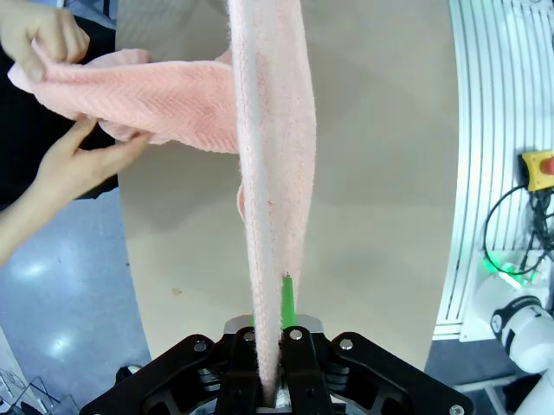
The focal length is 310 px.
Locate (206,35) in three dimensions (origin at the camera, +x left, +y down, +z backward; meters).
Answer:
(0.116, -0.297, -0.458)

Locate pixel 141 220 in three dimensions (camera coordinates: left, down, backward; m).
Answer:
(0.253, 0.014, -0.556)

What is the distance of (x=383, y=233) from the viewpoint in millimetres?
488

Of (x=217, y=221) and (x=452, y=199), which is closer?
(x=452, y=199)

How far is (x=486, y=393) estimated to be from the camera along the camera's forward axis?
1.432 meters

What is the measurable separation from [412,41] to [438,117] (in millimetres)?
127

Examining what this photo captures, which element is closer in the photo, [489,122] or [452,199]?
[452,199]

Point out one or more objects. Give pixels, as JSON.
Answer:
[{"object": "towel", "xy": [269, 173]}]

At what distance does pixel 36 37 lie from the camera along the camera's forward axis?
234mm

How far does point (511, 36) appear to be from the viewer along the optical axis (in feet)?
1.556

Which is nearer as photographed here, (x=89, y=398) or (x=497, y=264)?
(x=497, y=264)

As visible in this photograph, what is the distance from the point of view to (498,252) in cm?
58.8

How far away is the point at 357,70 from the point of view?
1.431 feet

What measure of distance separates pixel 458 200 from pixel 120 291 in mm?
1808

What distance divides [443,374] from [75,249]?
95.57 inches

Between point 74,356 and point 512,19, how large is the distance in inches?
120.64

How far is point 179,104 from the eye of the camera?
360 millimetres

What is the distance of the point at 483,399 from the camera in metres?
1.395
